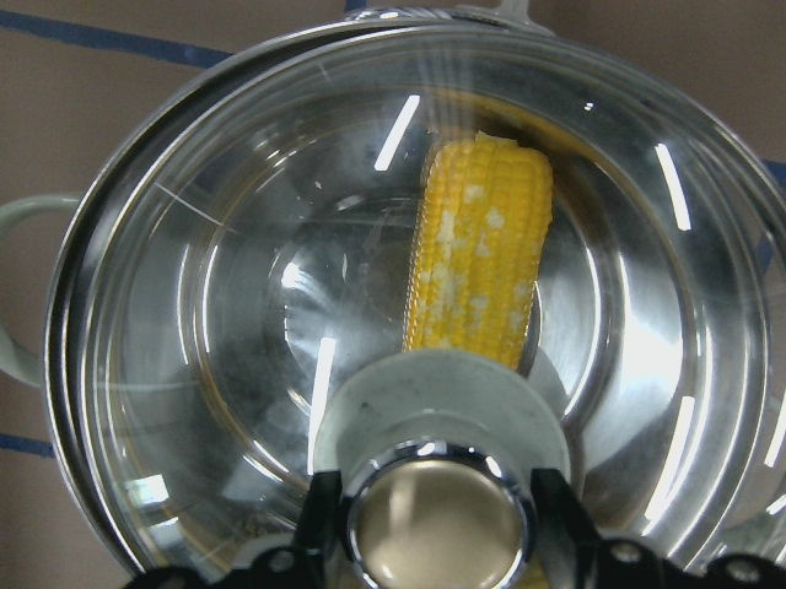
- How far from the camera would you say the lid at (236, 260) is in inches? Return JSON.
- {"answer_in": 10}
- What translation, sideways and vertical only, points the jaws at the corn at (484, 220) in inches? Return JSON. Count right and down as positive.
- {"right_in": 1, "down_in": -3}
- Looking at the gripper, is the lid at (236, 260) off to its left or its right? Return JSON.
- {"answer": "left"}
